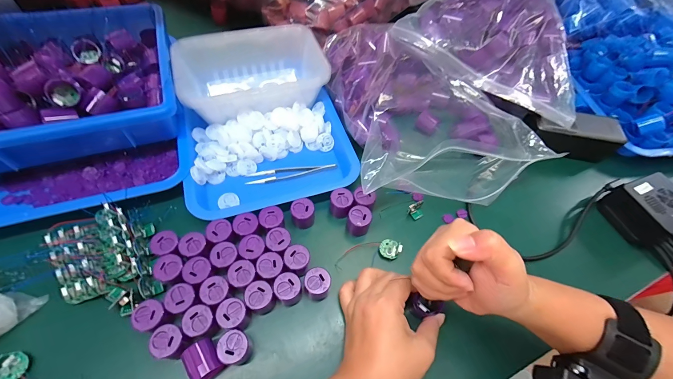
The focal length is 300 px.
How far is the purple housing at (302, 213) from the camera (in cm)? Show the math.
Opposite edges: (302, 198), (302, 229)
Actual span across the view ≈ 3.9 cm
Apparent span = 229 − 198 = 31 px
Depth = focal length × actual span ÷ apparent span = 300 × 3.9 ÷ 31 = 37.7 cm
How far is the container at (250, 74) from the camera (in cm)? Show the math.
Opposite edges: (175, 89), (329, 62)
Actual span across the view ≈ 24.6 cm
Apparent span = √((329 − 175)² + (89 − 62)²) = 156 px
Depth = focal length × actual span ÷ apparent span = 300 × 24.6 ÷ 156 = 47.3 cm
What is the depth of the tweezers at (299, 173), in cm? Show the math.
Opposite edges: (246, 182), (337, 165)
Actual span across the view ≈ 12.8 cm
Apparent span = √((337 − 246)² + (182 − 165)²) = 93 px
Depth = focal length × actual span ÷ apparent span = 300 × 12.8 ÷ 93 = 41.3 cm
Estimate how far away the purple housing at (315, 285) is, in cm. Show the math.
Opposite edges: (317, 267), (317, 300)
Actual span across the view ≈ 3.7 cm
Apparent span = 300 − 267 = 33 px
Depth = focal length × actual span ÷ apparent span = 300 × 3.7 ÷ 33 = 33.6 cm
